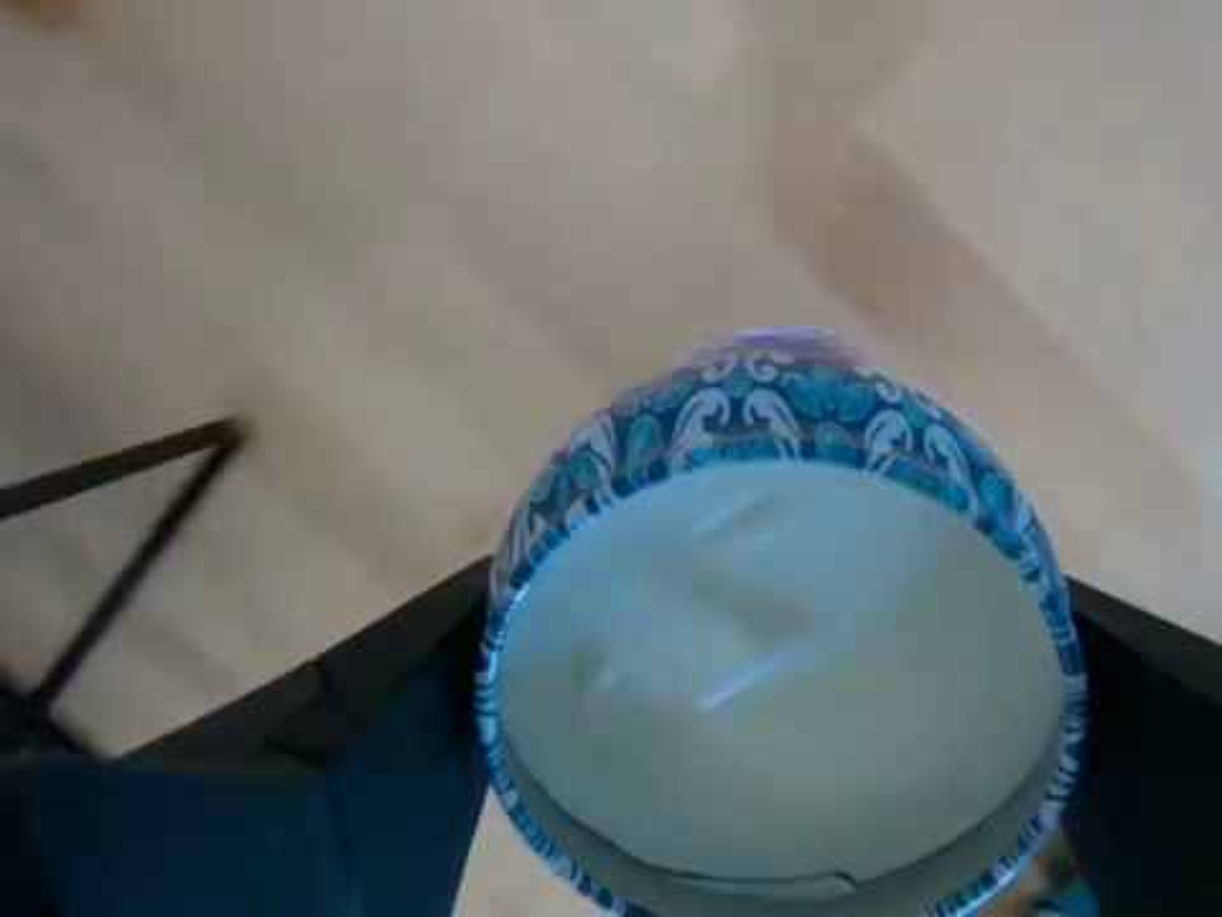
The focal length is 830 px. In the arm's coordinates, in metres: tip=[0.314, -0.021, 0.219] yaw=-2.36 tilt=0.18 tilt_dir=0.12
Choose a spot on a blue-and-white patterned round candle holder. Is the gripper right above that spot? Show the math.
Blue-and-white patterned round candle holder: pixel (780, 676)
Going straight down, the gripper lands at: (768, 596)
Offset right in the picture ≈ 0.003 m
Offset up in the picture ≈ 0.001 m
Picture right, in the arm's axes = (cos(yaw), sin(yaw)) = (cos(-2.36), sin(-2.36)) = (-0.710, -0.704)
Picture up, in the arm's axes = (-sin(yaw), cos(yaw)) = (0.704, -0.710)
Move = offset right × picture right + offset up × picture up = 0.003 × (-0.710, -0.704) + 0.001 × (0.704, -0.710) = (-0.001, -0.003) m
Target = tip + move = (0.314, -0.021) + (-0.001, -0.003) = (0.313, -0.024) m
Length of the move = √((-0.001)² + (-0.003)²) = 0.003 m
Lined up (within 0.02 m)? 0.003 < 0.02, so yes
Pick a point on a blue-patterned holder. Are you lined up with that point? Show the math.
Blue-patterned holder: pixel (775, 398)
Going straight down, the gripper lands at: (768, 596)
Offset right in the picture ≈ 0.001 m
Offset up in the picture ≈ 0.031 m
Picture right, in the arm's axes = (cos(yaw), sin(yaw)) = (cos(-2.36), sin(-2.36)) = (-0.710, -0.704)
Picture up, in the arm's axes = (-sin(yaw), cos(yaw)) = (0.704, -0.710)
Move = offset right × picture right + offset up × picture up = 0.001 × (-0.710, -0.704) + 0.031 × (0.704, -0.710) = (0.021, -0.023) m
Target = tip + move = (0.314, -0.021) + (0.021, -0.023) = (0.335, -0.044) m
Length of the move = √(0.021² + (-0.023)²) = 0.031 m
Lined up (within 0.02 m)? 0.031 ≥ 0.02, so no
